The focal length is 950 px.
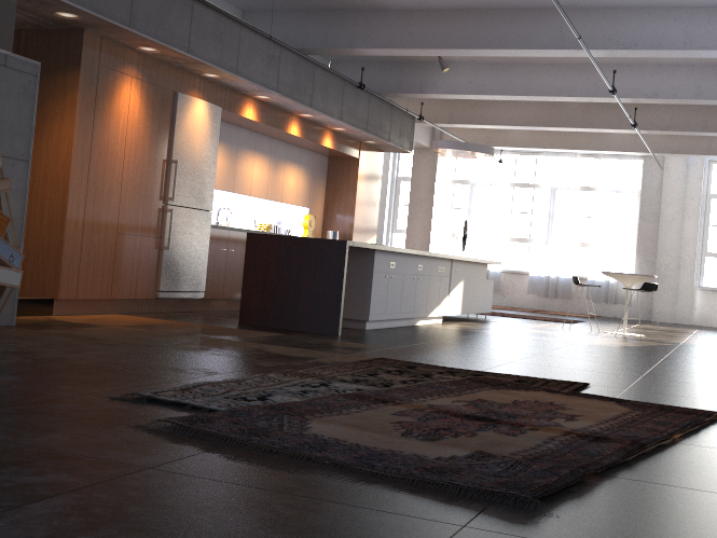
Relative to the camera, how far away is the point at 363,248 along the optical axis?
10724 millimetres

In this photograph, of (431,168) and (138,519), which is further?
(431,168)

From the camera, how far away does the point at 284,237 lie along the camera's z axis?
986 cm

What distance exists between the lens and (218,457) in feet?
11.5

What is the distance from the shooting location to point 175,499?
9.47 feet

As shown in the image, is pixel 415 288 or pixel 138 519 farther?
pixel 415 288

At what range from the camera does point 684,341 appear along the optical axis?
1424 cm

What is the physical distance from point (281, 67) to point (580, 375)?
5.91 meters

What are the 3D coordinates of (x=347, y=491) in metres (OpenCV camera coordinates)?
(-0.03, 0.73, 3.17)

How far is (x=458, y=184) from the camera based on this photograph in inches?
926

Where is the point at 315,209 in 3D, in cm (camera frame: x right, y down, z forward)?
(-70, -96, 1544)

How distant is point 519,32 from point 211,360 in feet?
21.7

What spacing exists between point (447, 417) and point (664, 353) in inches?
287

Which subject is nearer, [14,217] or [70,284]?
[14,217]

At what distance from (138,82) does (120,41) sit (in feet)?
1.79

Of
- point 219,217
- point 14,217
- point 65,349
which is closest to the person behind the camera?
point 65,349

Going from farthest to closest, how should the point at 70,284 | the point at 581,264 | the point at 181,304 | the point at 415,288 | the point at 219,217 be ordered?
1. the point at 581,264
2. the point at 219,217
3. the point at 415,288
4. the point at 181,304
5. the point at 70,284

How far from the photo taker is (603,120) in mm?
16643

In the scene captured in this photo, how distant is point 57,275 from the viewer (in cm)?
904

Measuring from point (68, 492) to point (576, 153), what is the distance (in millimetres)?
20637

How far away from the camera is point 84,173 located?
9207 mm

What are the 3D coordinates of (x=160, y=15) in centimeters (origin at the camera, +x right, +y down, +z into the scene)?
(-193, -246, 928)

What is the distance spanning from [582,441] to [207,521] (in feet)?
7.14
